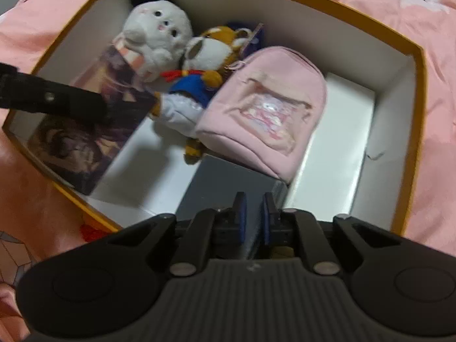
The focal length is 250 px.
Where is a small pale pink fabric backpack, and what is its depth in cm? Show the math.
Position in the image: (261, 118)
Endpoints: (222, 87), (314, 127)
Apparent span = sqrt((314 - 222)**2 + (127 - 87)**2) = 100 px
True span ~ 8.5 cm
Distance = focal length * true span / apparent span = 250 * 8.5 / 100 = 21.2 cm
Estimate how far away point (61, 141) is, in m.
0.119
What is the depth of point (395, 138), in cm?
17.7
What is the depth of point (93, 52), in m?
0.199
